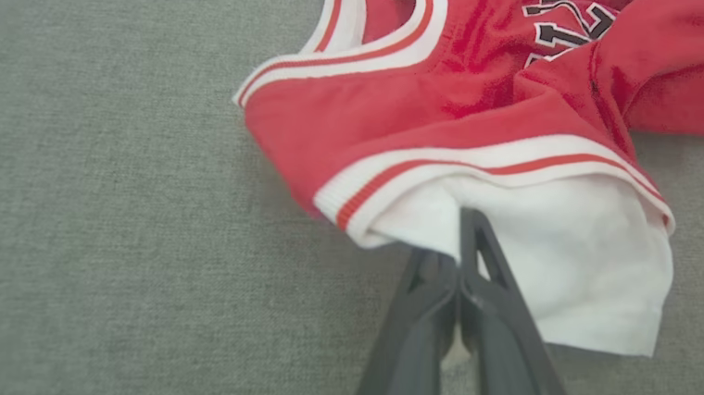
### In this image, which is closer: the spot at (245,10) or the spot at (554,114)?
the spot at (554,114)

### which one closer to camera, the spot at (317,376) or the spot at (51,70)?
the spot at (317,376)

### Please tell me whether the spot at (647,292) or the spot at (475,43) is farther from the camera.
the spot at (475,43)

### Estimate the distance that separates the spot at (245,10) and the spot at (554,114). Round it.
roughly 17 cm

